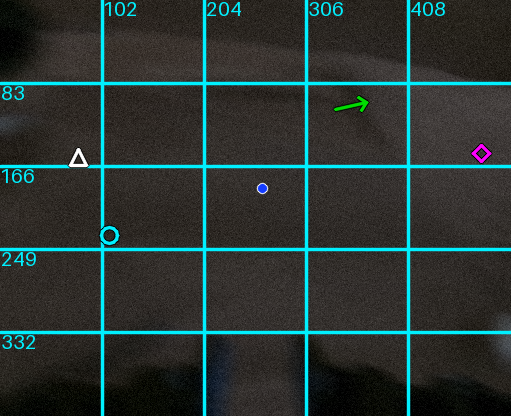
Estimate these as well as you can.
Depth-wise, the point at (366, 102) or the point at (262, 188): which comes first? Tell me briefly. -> Going with the point at (262, 188).
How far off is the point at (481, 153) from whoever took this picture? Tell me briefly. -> Approximately 304 millimeters.
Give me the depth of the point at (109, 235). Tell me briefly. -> Around 236 millimeters.
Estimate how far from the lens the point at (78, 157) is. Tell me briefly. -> Maybe 254 millimeters.
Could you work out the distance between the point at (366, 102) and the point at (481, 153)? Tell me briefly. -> About 95 millimeters apart.
